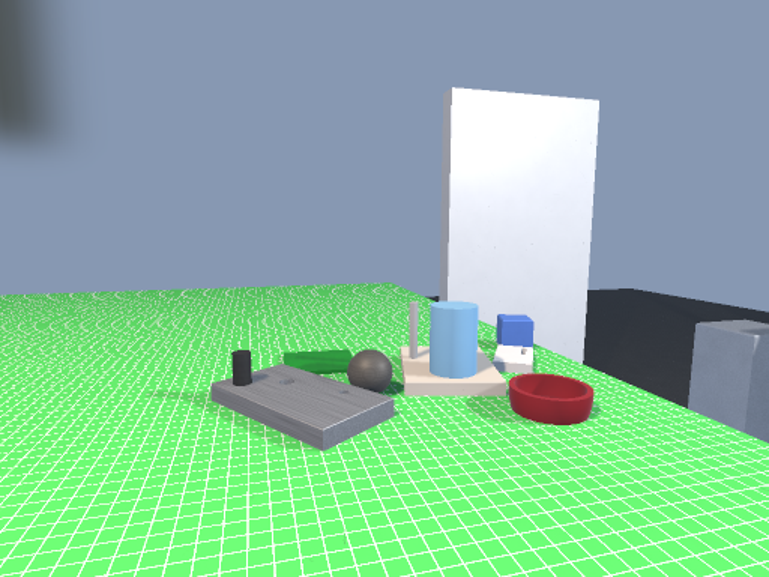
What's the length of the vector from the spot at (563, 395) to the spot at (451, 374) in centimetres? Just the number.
9.6
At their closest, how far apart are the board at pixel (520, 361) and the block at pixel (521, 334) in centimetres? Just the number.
1.7
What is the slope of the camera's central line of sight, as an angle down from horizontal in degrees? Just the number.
8
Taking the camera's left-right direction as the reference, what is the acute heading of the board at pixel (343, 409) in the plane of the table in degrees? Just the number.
40
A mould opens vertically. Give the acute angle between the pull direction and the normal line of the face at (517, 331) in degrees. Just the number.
90
